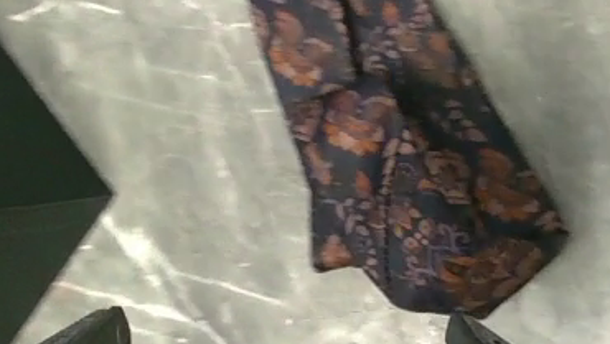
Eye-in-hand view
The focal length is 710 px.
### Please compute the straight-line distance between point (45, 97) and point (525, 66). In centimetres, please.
22.1

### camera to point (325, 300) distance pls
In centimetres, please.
26.6

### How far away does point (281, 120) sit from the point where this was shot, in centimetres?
27.1

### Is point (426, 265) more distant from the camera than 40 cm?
No

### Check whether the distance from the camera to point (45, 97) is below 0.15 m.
No

